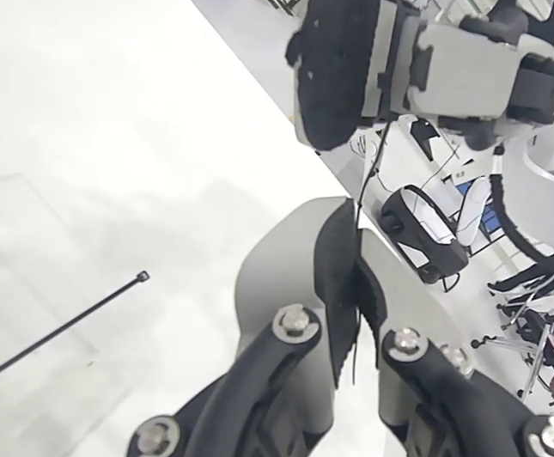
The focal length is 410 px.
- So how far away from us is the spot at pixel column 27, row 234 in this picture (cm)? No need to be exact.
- Looks like 24cm.
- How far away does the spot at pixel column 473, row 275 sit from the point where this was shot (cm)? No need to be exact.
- I'd estimate 372cm.
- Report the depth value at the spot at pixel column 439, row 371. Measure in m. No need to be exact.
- Approximately 0.07m.
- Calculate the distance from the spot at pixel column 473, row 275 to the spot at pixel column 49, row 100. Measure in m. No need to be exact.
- That's roughly 4.02m.
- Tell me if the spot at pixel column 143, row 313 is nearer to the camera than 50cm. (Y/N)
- Y
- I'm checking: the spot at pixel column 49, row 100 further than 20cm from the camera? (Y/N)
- Y
